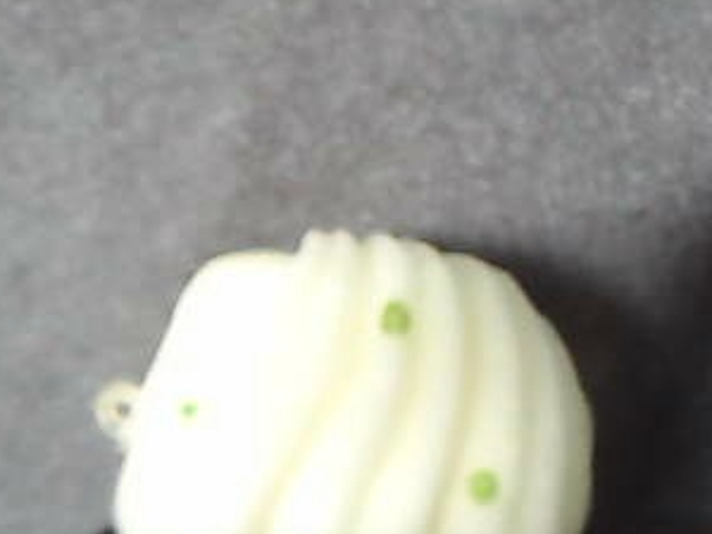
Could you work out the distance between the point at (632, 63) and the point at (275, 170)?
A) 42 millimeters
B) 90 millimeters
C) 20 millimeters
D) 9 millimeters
A)
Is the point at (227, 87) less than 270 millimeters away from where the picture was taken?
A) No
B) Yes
B)
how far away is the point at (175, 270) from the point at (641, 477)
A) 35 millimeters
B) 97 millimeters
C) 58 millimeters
C)
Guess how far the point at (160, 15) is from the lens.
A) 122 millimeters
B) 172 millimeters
A)
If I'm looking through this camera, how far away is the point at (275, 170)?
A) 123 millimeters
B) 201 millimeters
A)
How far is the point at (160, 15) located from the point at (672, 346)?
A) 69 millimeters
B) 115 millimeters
A)
